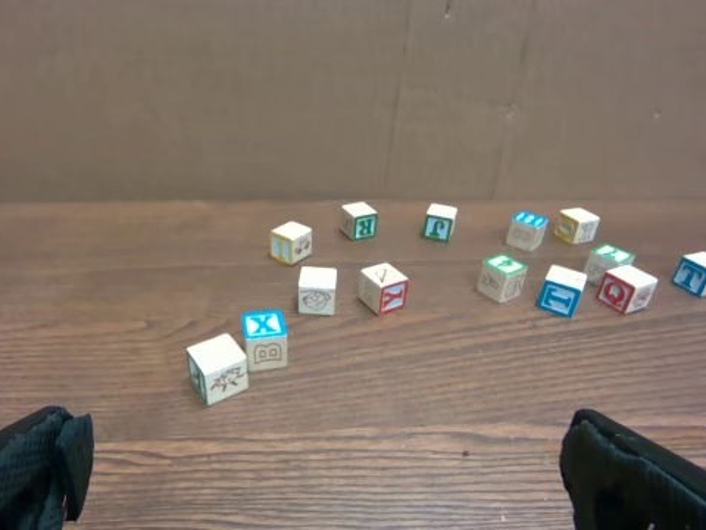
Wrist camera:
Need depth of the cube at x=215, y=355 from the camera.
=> 315 millimeters
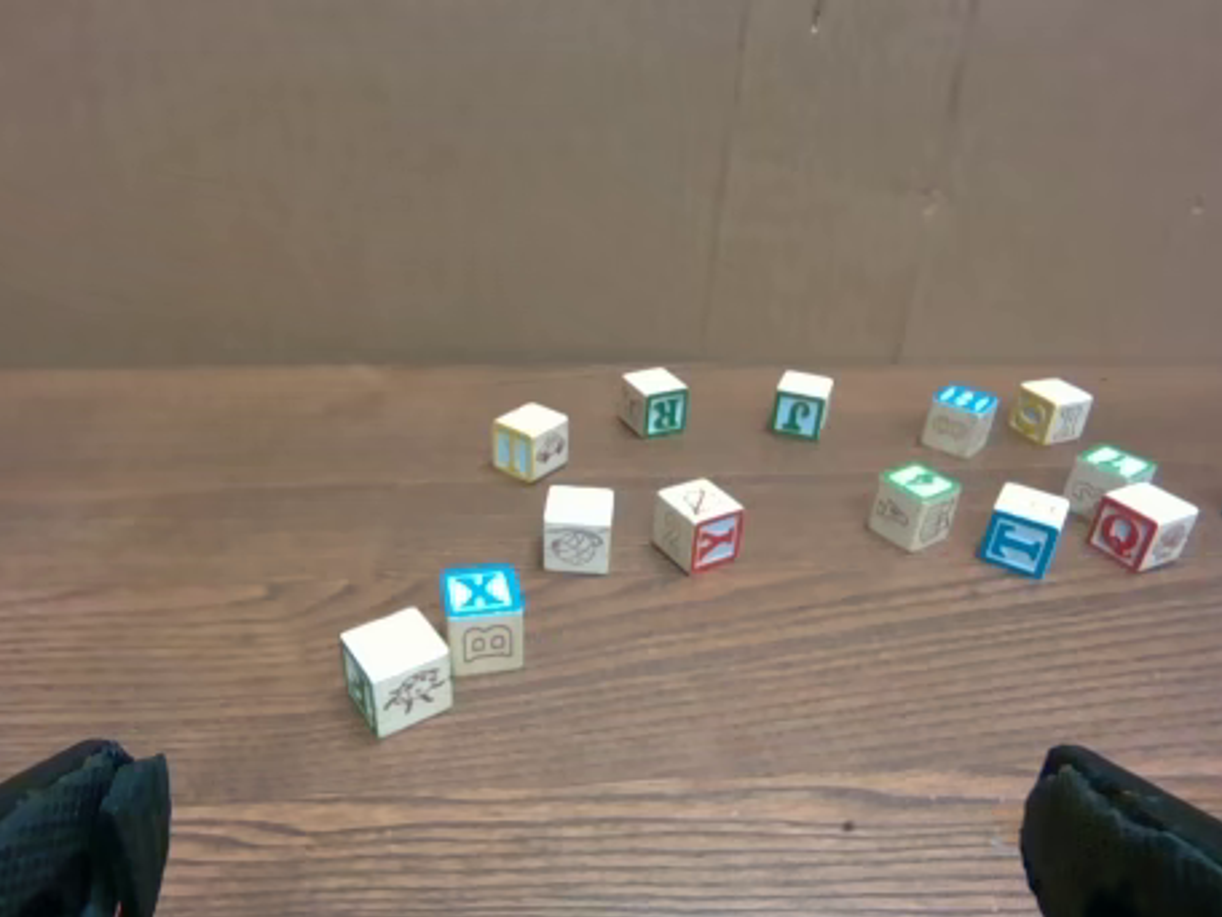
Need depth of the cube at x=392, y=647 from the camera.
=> 315 millimeters
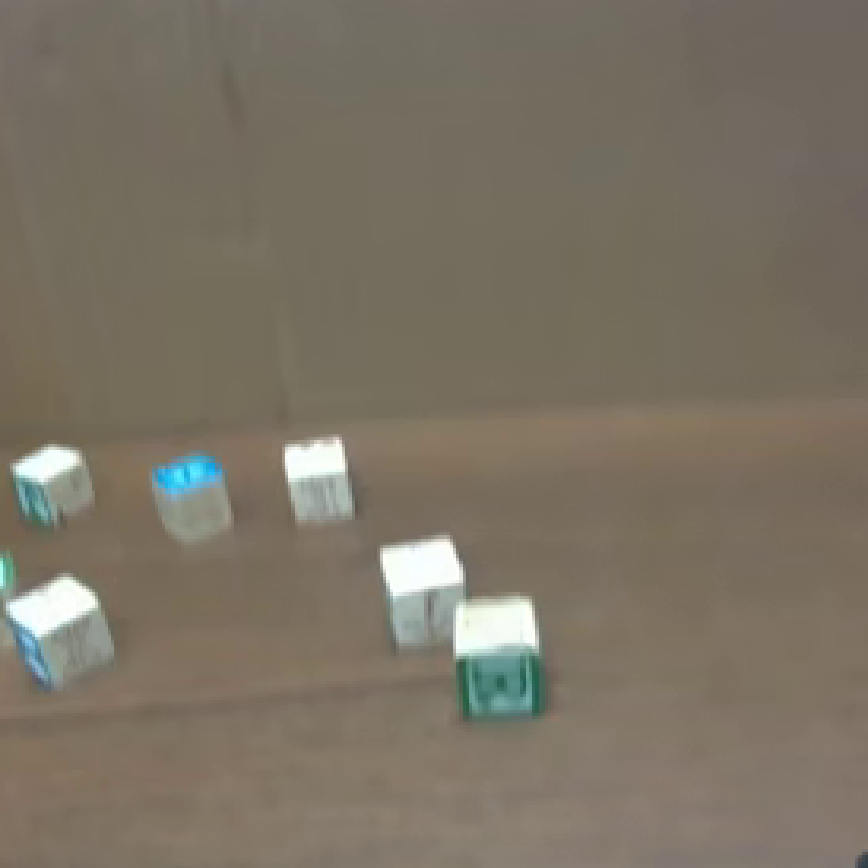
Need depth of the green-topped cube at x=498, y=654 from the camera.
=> 365 millimeters
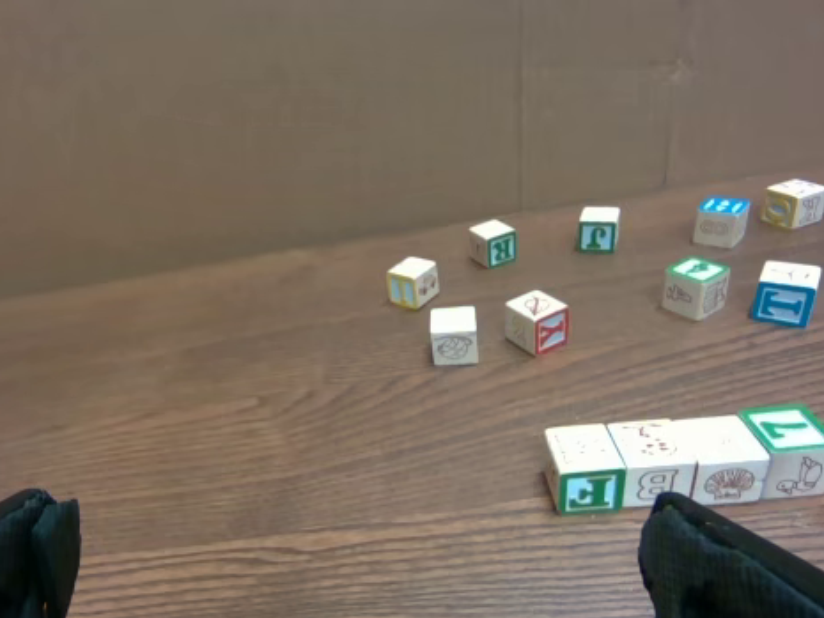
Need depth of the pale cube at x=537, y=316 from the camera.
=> 378 millimeters
